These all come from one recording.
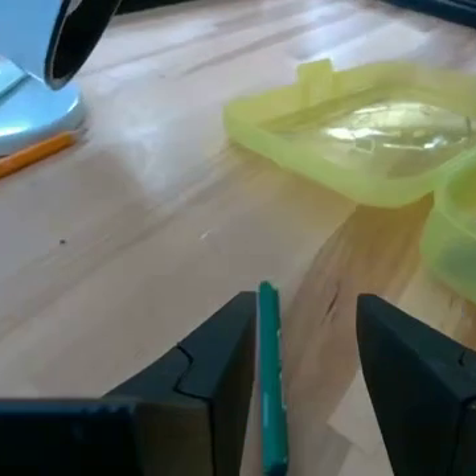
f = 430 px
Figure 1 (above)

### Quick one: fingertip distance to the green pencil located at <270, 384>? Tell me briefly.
I estimate 5.0 centimeters.

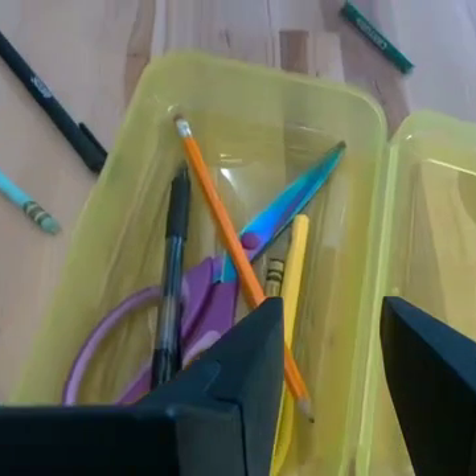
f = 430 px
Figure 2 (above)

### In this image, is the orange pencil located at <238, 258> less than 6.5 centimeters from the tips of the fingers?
no

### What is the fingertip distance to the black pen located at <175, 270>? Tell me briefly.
Estimated at 13.3 centimeters.

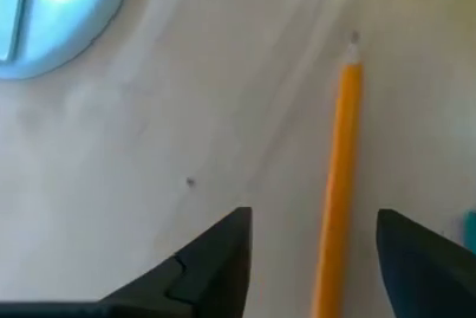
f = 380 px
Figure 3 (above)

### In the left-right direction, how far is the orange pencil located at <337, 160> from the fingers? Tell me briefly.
Approximately 0.7 centimeters to the right.

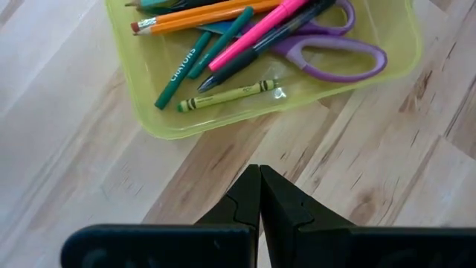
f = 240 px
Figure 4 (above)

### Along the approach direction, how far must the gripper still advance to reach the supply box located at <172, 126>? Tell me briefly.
I'd say 9.1 centimeters.

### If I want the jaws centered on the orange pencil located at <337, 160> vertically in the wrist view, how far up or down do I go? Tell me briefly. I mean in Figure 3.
Approximately 1.2 centimeters up.

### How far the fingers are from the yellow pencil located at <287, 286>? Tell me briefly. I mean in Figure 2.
approx 12.2 centimeters

